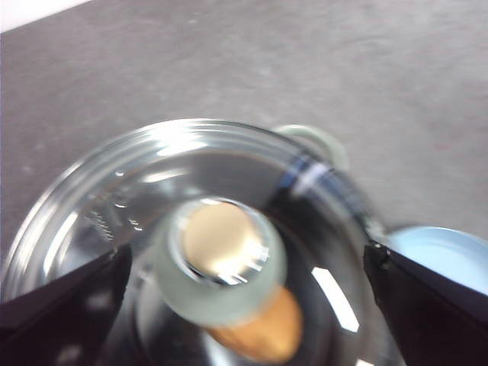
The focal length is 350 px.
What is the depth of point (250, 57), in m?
0.528
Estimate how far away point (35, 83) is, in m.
0.454
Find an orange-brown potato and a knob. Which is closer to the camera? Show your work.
Orange-brown potato: at (262, 335), depth: about 23.9 cm
Knob: at (222, 256), depth: about 17.2 cm
Depths: 17.2 < 23.9
Closer to the camera: knob
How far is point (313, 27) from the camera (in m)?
0.586
